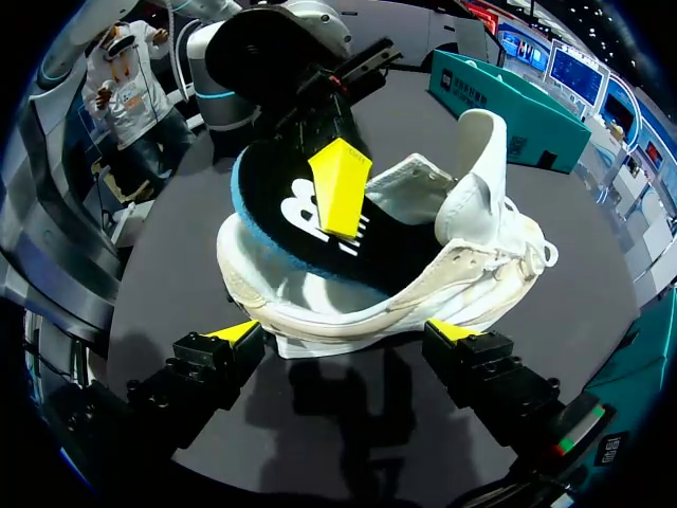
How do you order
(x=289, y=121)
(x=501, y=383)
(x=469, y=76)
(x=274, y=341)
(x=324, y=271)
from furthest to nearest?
(x=469, y=76), (x=274, y=341), (x=289, y=121), (x=324, y=271), (x=501, y=383)

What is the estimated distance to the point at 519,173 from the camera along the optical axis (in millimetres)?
303

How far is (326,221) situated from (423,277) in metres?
0.050

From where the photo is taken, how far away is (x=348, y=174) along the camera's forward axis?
3.63 inches

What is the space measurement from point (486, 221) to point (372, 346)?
13.7cm

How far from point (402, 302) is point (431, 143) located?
0.334 m

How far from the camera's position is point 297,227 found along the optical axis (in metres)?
0.083

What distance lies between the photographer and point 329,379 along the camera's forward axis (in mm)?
159

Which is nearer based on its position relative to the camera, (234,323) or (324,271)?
(324,271)

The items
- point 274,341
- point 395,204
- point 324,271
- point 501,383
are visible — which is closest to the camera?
point 501,383

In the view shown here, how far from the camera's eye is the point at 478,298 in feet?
0.444

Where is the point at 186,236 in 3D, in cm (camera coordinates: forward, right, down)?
(24.6, -20.7, -0.9)

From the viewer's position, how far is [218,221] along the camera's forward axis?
256mm

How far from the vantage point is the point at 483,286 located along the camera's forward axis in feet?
0.433

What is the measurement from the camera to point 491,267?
0.109m

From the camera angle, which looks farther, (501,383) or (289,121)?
(289,121)

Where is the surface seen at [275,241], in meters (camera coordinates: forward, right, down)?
(0.073, -0.023, -0.001)

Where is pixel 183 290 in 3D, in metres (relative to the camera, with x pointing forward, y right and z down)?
(0.204, -0.181, 0.053)

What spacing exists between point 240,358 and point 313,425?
0.381 ft

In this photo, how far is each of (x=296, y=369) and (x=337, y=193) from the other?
0.151 meters

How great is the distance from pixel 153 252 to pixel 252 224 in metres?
0.289

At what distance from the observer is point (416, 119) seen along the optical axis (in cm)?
39.3
